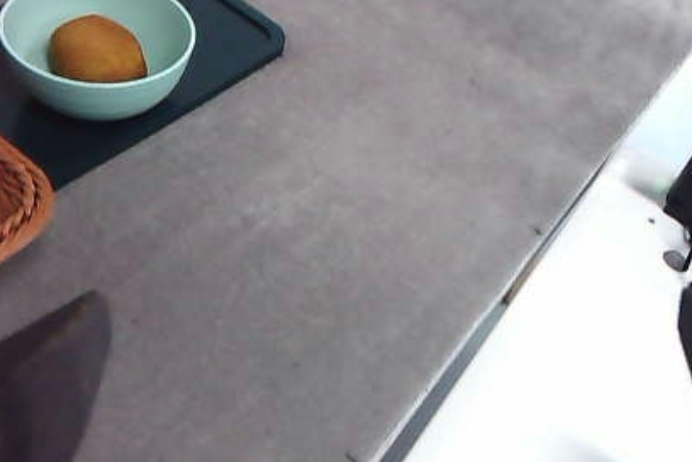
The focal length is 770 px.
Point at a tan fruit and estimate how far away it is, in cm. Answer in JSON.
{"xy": [99, 48], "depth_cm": 51.4}
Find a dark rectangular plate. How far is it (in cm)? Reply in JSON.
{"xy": [229, 28], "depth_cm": 63.8}
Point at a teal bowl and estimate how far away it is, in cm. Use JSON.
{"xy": [116, 97], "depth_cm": 50.3}
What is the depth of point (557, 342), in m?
0.49
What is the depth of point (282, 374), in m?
0.43
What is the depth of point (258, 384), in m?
0.42
